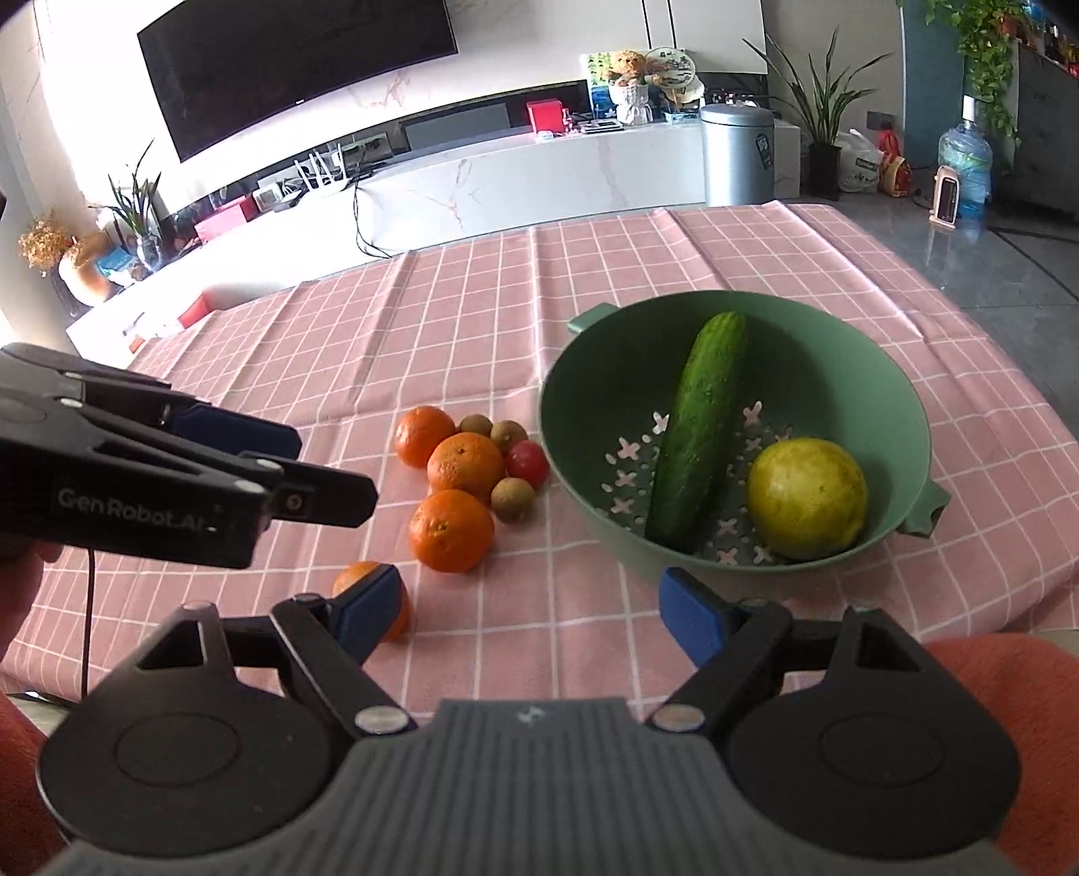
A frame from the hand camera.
please estimate depth for the green colander bowl at pixel (818, 378)
(Unit: mm) A rough figure will do.
Answer: about 274 mm
Do you know how wide the small yellow-brown round fruit at pixel (514, 497) is? (Unit: mm) A rough figure will do.
Answer: about 25 mm
For this image, determine the depth of the small yellow-brown round fruit at pixel (514, 497). (Unit: mm) A rough figure will do.
Answer: about 283 mm
Please estimate how far the cucumber at pixel (694, 454) lies from the red cherry tomato at pixel (526, 460). (Unit: mm) A rough figure will do.
Answer: about 102 mm
